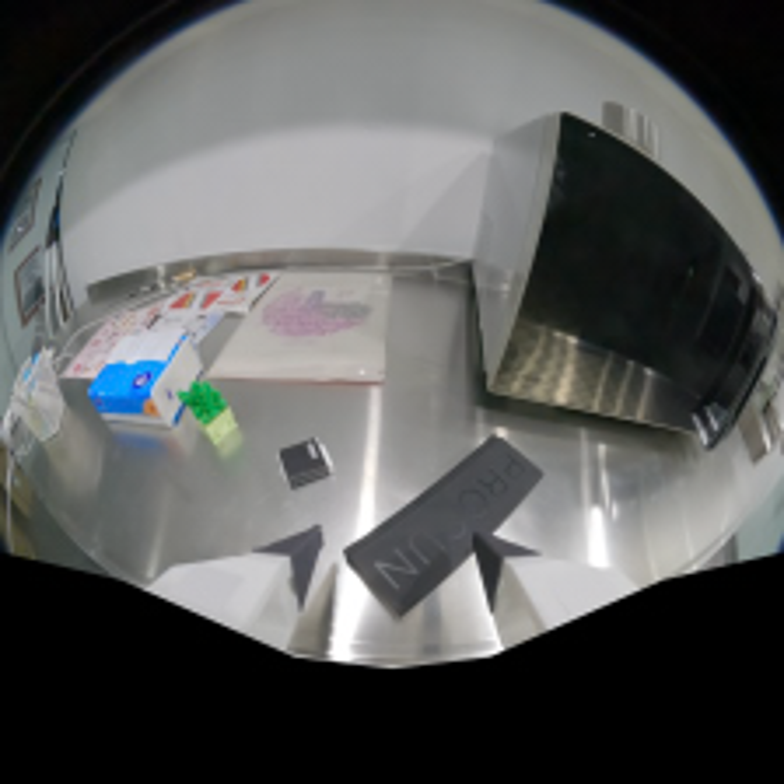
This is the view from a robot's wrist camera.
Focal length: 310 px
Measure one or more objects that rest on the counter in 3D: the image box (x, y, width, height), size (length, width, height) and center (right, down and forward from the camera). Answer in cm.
- green toy plant: [178, 382, 60, 62]; [4.2, 2.0, 5.8]; [-16.9, 2.0, 24.9] cm

